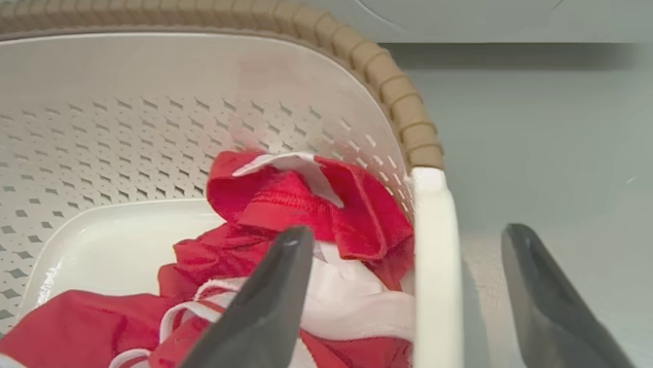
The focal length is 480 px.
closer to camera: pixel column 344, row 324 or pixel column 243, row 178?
pixel column 344, row 324

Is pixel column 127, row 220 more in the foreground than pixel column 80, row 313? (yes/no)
No

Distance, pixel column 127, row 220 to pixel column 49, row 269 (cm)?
4.7

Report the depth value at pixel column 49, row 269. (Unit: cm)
27.5

